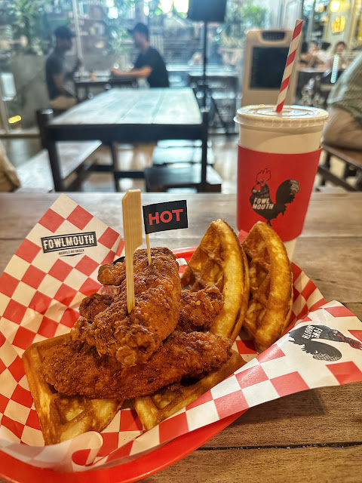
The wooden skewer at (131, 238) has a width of 0.5 in.
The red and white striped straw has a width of 0.3 in.
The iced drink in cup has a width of 3.1 in.
